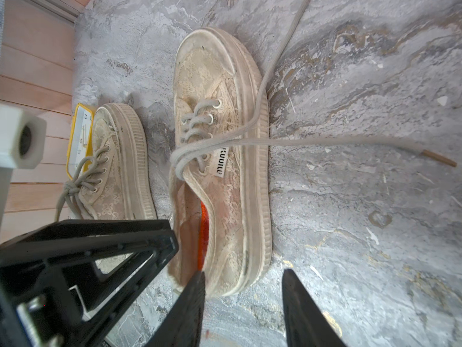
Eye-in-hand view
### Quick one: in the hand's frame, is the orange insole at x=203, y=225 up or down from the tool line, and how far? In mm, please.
down 50 millimeters

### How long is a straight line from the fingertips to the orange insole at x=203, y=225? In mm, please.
115 millimeters

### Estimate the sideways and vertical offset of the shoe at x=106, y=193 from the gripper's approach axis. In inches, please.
left 7.5 inches, then down 2.2 inches

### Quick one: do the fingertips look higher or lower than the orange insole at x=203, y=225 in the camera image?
lower

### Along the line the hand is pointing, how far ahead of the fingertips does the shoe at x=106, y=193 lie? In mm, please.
160 millimeters

